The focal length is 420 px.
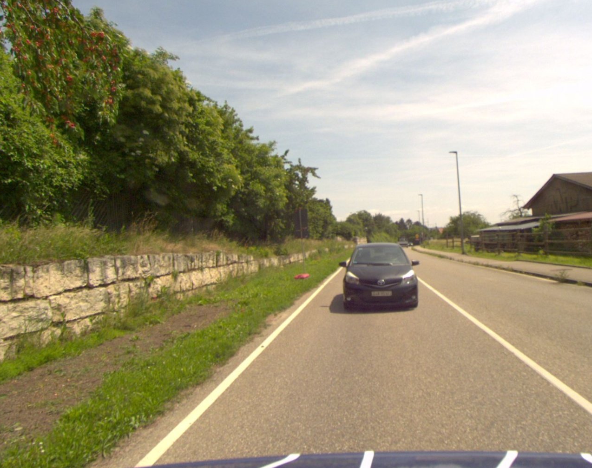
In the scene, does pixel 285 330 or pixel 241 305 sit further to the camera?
pixel 241 305

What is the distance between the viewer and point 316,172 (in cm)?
2676

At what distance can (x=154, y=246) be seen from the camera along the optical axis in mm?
11866

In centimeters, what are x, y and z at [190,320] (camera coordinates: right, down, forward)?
(-228, 199, 1023)

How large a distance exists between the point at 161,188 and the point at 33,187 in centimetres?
442

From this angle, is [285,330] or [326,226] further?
[326,226]

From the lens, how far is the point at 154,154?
458 inches

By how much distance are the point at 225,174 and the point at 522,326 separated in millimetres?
12130

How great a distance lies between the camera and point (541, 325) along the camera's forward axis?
272 inches

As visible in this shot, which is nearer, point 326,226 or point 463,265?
point 463,265

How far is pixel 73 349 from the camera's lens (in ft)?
23.8

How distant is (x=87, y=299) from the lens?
326 inches

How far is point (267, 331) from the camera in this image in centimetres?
835

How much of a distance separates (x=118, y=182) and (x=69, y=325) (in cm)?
437

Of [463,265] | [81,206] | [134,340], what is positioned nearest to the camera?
[134,340]

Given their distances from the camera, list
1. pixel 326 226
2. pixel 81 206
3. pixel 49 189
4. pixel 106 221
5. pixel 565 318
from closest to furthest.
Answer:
pixel 565 318
pixel 49 189
pixel 81 206
pixel 106 221
pixel 326 226

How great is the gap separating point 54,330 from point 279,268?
15.5 metres

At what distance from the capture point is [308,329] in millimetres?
8210

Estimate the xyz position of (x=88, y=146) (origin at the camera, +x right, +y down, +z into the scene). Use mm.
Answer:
(-4748, -2066, 11128)

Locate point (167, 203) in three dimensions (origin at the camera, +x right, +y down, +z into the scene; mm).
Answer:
(-3764, -915, 13954)

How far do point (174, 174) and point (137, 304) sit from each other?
22.5 ft

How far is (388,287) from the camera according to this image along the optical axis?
884cm

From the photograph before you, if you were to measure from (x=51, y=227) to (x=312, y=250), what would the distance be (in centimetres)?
2821
